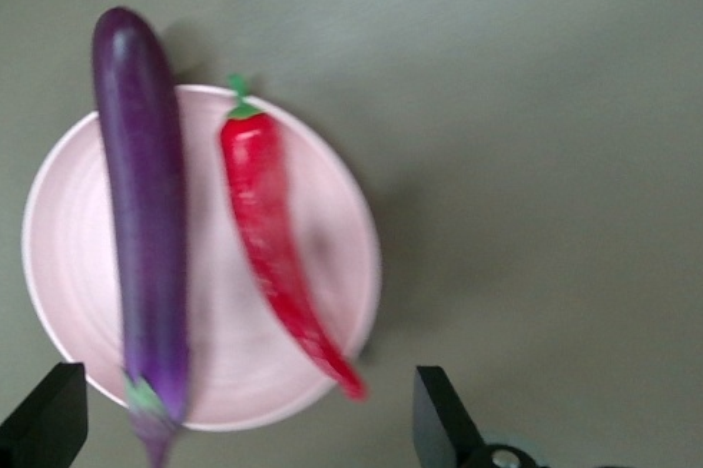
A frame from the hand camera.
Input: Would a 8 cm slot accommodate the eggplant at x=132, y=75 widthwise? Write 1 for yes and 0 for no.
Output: 1
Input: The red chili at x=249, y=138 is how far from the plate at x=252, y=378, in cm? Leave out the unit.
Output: 15.1
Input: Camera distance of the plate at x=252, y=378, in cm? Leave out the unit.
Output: 33.1
